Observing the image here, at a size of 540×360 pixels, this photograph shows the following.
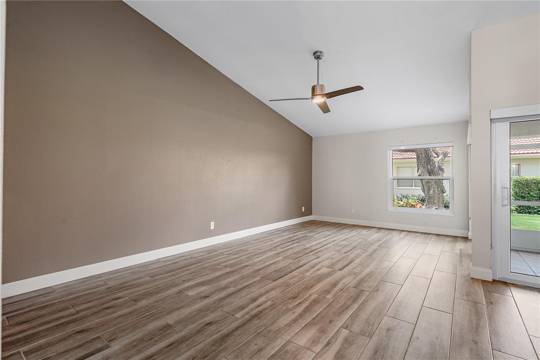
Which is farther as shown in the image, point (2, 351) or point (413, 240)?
point (413, 240)

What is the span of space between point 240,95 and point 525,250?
474 cm

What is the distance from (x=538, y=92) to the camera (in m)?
2.93

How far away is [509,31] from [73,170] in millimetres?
5101

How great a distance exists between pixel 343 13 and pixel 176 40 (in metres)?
2.51

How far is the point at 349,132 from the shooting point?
6895mm

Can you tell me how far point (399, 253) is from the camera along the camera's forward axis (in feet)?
14.0

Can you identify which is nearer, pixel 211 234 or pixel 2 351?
pixel 2 351

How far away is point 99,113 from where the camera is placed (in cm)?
341

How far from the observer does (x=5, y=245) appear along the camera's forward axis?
276 cm

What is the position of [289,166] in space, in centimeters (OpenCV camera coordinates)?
(46, -33, 673)

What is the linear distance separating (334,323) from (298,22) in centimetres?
339

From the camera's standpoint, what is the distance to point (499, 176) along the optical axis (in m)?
3.15

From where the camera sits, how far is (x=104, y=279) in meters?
3.18

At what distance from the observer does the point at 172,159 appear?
419 cm

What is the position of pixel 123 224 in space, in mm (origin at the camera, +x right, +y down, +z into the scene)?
(-1908, 572, 3600)

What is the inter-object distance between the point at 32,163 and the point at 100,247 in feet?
3.86

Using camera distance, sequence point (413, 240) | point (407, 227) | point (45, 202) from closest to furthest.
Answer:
1. point (45, 202)
2. point (413, 240)
3. point (407, 227)

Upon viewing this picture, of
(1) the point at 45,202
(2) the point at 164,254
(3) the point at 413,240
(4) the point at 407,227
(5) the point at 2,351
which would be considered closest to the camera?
(5) the point at 2,351

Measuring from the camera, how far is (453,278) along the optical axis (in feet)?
10.6

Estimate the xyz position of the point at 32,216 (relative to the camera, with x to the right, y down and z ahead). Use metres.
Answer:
(-2.50, 0.39, 2.91)

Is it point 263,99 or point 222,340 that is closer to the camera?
point 222,340

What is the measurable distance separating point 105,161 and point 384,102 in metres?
4.64
